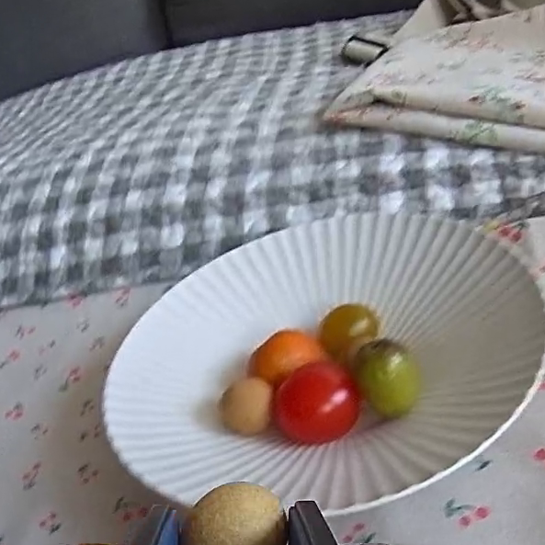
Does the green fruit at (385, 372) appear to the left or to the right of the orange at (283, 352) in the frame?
right

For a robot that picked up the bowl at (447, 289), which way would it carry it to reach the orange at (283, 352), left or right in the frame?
left

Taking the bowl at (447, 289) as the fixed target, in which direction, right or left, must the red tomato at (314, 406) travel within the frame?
right

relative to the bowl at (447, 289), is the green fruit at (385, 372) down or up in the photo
down

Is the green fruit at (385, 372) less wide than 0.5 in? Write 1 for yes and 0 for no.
0

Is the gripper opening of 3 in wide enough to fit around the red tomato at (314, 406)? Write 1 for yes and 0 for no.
1

